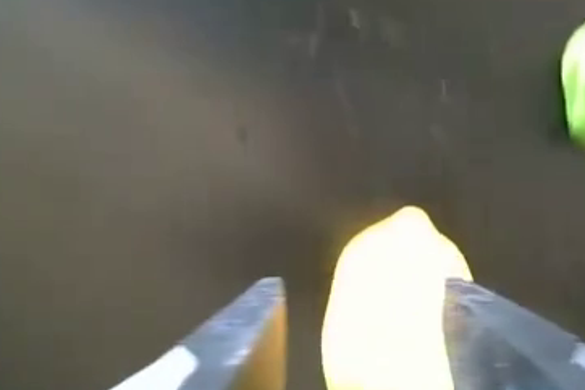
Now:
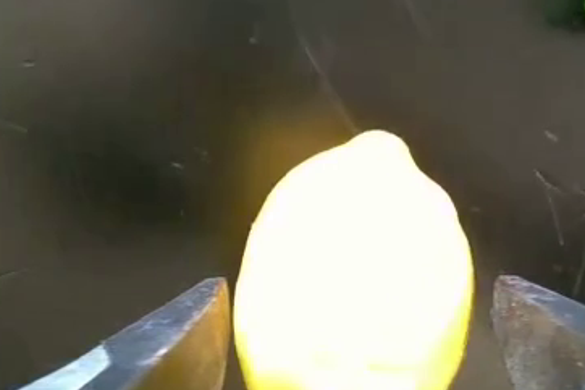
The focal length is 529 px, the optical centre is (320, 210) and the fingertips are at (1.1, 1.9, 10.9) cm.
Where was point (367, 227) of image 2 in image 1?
[404, 269]
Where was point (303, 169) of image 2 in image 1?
[361, 237]
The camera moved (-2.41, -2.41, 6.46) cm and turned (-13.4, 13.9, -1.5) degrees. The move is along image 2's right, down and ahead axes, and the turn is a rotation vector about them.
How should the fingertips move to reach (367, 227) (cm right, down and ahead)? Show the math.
Match in image 1: (404, 269)
Lens distortion: small
With the camera's turn undone = (404, 269) rotated by (13.4, -13.9, 1.5) degrees = (274, 145)
Disparity in x = 274 - 367 = -93 px
Pixels from centre = 274 - 320 = -46 px
Depth = (focal length × move right - pixels from centre × move ahead) / disparity = (529 × (-2.41) - (-46) × 6.46) / (-93) = (-1274.89 - (-297.16)) / (-93) = -977.73 / (-93) = 10.5 cm
Right of the camera = (x - centre x) × depth / focal length = (367 - 320) × 10.5 / 529 = 0.9 cm
Down from the camera = (y - centre y) × depth / focal length = (227 - 210) × 10.5 / 529 = 0.3 cm
Offset = (right, down, depth) - fingertips = (0.9, 0.3, 10.5) - (1.1, 1.9, 10.9) = (-0.2, -1.6, -0.4) cm
Between the fingers? maybe
